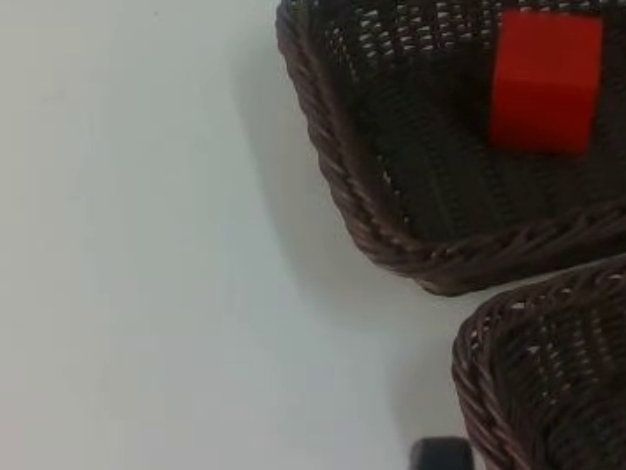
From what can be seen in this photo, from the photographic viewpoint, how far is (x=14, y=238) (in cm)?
55.1

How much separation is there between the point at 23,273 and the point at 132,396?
0.296 feet

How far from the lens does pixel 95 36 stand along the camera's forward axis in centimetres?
63.1

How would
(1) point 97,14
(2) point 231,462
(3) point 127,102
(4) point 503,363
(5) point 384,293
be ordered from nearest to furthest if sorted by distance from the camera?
(4) point 503,363, (2) point 231,462, (5) point 384,293, (3) point 127,102, (1) point 97,14

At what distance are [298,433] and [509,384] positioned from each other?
0.332ft

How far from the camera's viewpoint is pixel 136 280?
1.749 ft

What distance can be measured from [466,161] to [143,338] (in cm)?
18.1

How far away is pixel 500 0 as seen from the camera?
57.0 centimetres

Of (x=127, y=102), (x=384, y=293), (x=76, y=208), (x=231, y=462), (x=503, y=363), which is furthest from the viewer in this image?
(x=127, y=102)

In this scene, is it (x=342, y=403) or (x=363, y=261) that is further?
(x=363, y=261)

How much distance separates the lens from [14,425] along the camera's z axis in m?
0.493

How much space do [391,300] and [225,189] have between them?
10.9cm

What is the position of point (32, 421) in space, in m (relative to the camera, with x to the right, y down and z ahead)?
(-0.123, 0.082, 0.493)

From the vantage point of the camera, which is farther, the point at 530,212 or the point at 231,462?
the point at 530,212

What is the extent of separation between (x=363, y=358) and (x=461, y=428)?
5.7cm

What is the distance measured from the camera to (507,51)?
0.512 metres

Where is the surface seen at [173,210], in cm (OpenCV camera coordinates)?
(-7.1, -1.3, 55.7)

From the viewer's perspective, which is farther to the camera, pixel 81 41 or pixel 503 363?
pixel 81 41

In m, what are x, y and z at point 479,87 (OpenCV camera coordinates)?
(0.089, -0.079, 0.572)

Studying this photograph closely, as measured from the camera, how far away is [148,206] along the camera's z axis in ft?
1.831

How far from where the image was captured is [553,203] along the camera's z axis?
0.524 m

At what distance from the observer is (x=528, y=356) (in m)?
0.449

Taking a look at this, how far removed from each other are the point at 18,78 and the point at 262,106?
0.138m
